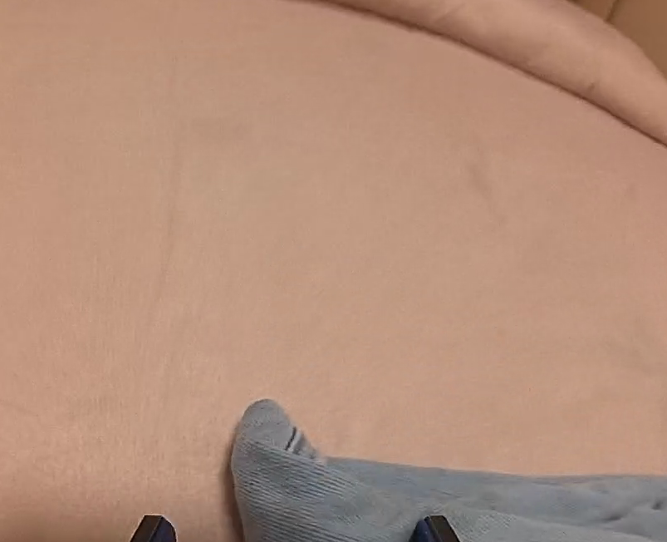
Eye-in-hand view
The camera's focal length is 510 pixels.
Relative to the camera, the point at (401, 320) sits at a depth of 203mm.
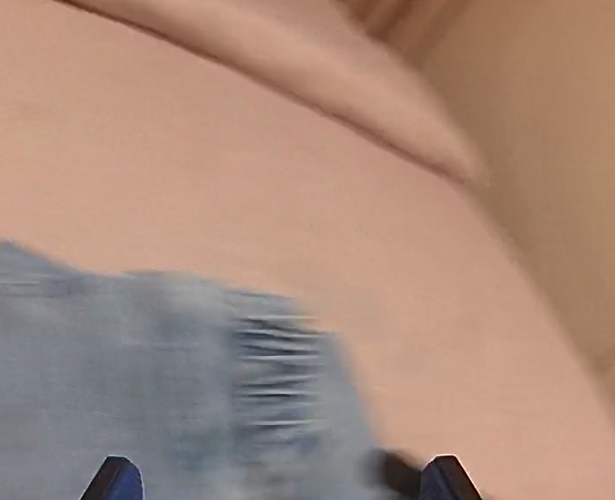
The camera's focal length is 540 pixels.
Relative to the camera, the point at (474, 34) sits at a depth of 1625mm.
